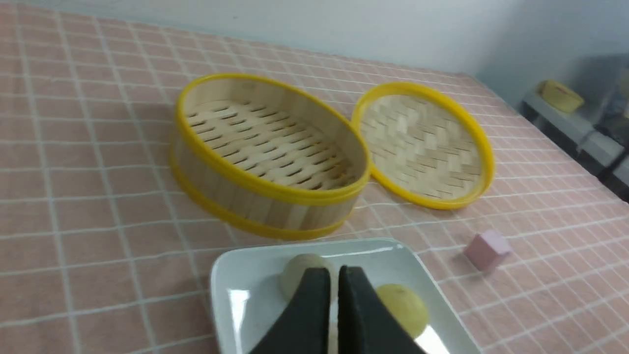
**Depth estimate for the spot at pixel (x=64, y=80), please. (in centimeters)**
It's roughly 51.7 centimeters from the lens.

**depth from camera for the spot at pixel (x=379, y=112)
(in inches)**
Looks like 27.3 inches.

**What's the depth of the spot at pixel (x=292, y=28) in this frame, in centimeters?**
Somewhere near 84.6 centimeters.

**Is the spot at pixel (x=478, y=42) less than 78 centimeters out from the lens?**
No.

